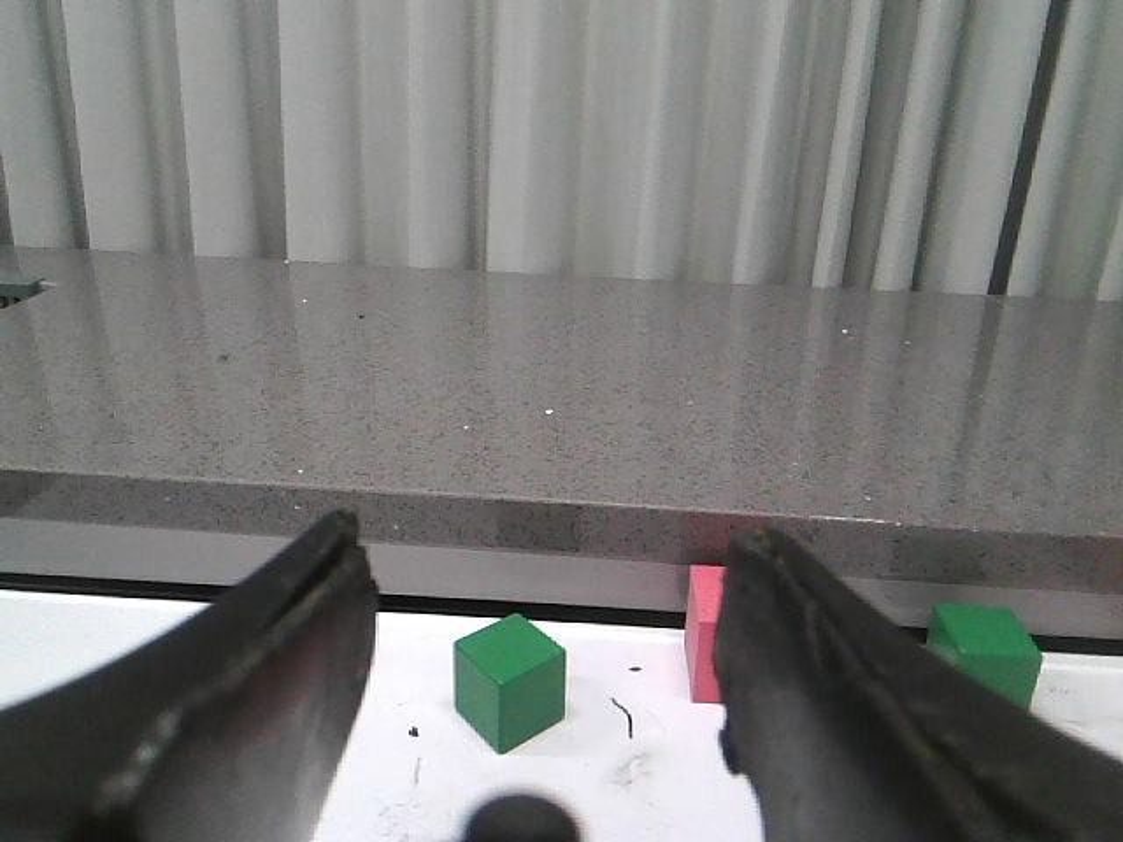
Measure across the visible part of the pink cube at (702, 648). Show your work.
Physical span ~ 8.2 cm
Edge pixels: (701, 701), (705, 565)
Span in pixels = sqrt((705 - 701)**2 + (701 - 565)**2) = 136 px
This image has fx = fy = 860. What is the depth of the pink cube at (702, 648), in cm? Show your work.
Depth = focal length * physical span / span in pixels = 860 * 8.2 / 136 = 51.9 cm
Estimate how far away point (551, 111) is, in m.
1.11
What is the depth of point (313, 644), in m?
0.09
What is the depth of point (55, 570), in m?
0.63
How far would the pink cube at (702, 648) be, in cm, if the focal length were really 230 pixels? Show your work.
Depth = focal length * physical span / span in pixels = 230 * 8.2 / 136 = 13.9 cm
